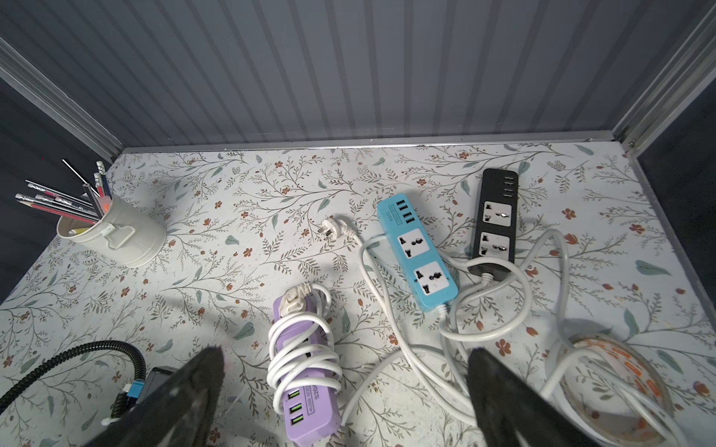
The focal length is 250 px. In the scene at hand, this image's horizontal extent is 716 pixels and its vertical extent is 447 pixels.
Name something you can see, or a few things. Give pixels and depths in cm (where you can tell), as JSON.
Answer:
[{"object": "plug", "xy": [292, 304], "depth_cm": 31.6}, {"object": "blue power strip", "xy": [419, 251], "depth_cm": 34.4}, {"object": "clear tape roll", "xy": [608, 391]}, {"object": "black power strip", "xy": [496, 216], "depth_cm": 35.4}]

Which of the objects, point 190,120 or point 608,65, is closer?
point 608,65

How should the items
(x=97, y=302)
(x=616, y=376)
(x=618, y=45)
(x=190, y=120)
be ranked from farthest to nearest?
(x=190, y=120) → (x=97, y=302) → (x=618, y=45) → (x=616, y=376)

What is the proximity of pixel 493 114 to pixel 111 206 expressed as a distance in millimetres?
667

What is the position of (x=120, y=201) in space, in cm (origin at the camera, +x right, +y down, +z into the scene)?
(-38.2, -2.8, 42.2)

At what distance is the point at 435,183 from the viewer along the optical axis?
438 millimetres

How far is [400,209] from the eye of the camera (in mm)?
376

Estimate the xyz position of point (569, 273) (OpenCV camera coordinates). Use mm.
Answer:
(291, 66, 327)

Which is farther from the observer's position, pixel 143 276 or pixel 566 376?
pixel 143 276

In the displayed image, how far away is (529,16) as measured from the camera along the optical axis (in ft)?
1.10

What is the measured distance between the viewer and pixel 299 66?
45.0 centimetres

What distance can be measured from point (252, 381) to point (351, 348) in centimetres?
13.9

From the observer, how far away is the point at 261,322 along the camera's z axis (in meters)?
0.38

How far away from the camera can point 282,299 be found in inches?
12.56

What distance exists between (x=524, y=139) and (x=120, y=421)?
22.58 inches

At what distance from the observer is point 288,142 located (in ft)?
1.87

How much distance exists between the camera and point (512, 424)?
77 millimetres

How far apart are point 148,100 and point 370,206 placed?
56.9 centimetres
